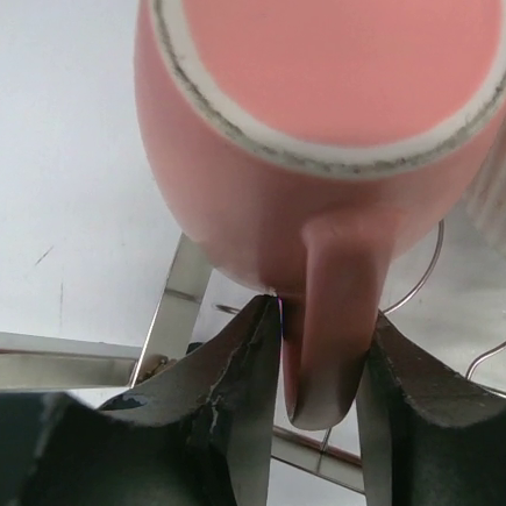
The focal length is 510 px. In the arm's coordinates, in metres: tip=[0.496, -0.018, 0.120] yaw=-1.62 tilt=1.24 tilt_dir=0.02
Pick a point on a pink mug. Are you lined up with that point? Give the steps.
Pink mug: at (328, 68)
Spot straight below the gripper: (315, 308)
Offset right in the picture ≈ 0.021 m
Offset up in the picture ≈ 0.006 m
Picture right, in the arm's axes = (cos(yaw), sin(yaw)) = (cos(-1.62), sin(-1.62)) = (-0.049, -0.999)
Picture up, in the arm's axes = (-sin(yaw), cos(yaw)) = (0.999, -0.049)
Move = offset right · picture right + offset up · picture up = 0.021 · (-0.049, -0.999) + 0.006 · (0.999, -0.049) = (0.005, -0.021) m
Target = tip + move = (0.496, -0.018) + (0.005, -0.021) = (0.501, -0.039) m
Distance to move = √(0.005² + (-0.021)²) = 0.022 m
Lined up (within 0.02 m)? 0.022 ≥ 0.02, so no
